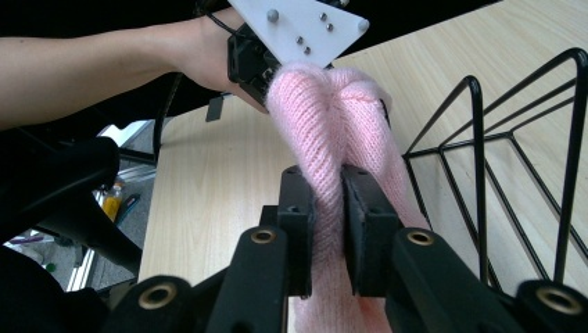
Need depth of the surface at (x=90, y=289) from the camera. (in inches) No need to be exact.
That's 18 in.
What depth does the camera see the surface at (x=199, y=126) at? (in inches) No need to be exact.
The camera is 16 in from the surface at (x=199, y=126).
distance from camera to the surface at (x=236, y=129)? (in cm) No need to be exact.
The camera is 39 cm from the surface at (x=236, y=129).
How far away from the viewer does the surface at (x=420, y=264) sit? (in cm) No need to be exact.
Close to 6 cm.
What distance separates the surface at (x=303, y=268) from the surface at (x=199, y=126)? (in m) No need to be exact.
About 0.37 m, straight-line.
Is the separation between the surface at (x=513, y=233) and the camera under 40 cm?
Yes
